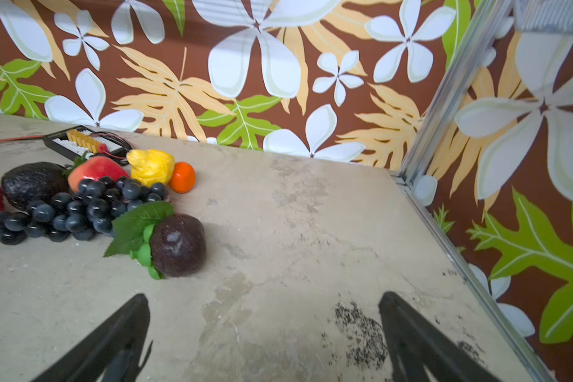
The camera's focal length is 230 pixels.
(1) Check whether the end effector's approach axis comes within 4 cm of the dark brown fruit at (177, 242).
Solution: No
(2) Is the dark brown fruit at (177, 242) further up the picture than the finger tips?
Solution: Yes.
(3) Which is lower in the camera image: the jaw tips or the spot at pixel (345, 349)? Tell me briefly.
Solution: The spot at pixel (345, 349) is lower in the camera image.
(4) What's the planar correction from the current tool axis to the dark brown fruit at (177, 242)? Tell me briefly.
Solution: The gripper should go 8.2 cm left and 6.4 cm down.
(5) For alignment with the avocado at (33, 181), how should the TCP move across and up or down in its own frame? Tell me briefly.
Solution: It's 26.6 cm left and 3.8 cm down.
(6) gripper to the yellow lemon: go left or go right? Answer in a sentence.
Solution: Aligning the TCP with the yellow lemon requires a shift to the left.
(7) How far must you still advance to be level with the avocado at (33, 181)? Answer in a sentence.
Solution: Counting only the direction the gripper points, the avocado at (33, 181) is ahead of the jaw tips by 17.1 cm.
